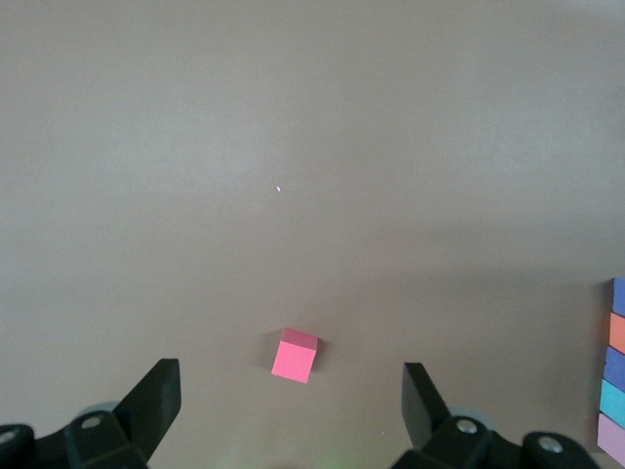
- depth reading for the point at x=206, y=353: 27 inches
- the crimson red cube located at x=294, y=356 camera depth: 24 inches
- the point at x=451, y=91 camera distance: 24 inches
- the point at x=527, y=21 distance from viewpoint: 23 inches
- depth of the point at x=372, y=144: 24 inches
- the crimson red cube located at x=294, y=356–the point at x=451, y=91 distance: 19 inches
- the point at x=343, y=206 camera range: 25 inches
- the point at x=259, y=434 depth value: 28 inches
